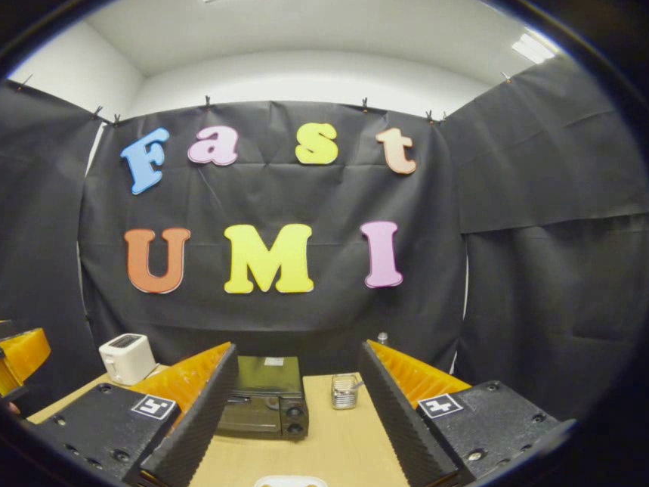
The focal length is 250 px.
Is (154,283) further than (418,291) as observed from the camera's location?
No

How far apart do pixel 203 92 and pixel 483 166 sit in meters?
1.449

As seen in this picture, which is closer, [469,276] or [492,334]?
[492,334]

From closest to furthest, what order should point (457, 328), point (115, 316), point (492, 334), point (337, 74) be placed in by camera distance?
point (115, 316) < point (492, 334) < point (457, 328) < point (337, 74)

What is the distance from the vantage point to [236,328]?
2.835 ft

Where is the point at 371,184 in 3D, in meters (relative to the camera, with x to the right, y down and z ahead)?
(0.216, -0.300, 1.057)

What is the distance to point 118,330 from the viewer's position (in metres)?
0.678

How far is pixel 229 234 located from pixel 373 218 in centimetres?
61.6

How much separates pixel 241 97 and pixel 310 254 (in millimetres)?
1028

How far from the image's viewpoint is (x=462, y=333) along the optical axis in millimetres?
1007

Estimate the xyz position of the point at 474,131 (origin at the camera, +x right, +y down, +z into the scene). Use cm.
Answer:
(77.4, -64.0, 92.2)

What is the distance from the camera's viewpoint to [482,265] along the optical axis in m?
0.950

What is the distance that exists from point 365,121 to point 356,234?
72.1 cm

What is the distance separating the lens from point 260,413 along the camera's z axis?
0.386 meters

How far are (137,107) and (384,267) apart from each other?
1467 mm

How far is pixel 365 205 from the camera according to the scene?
1.042 metres

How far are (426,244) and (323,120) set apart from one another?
33.52 inches

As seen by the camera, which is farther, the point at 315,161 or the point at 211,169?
the point at 315,161

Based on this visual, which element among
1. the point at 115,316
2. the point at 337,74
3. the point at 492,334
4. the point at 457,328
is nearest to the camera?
the point at 115,316

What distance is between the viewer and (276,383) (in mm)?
455

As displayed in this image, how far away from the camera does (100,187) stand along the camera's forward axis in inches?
24.75

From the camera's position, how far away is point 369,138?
1124 mm

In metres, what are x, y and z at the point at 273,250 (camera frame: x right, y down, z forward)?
(-0.201, 0.032, 0.949)
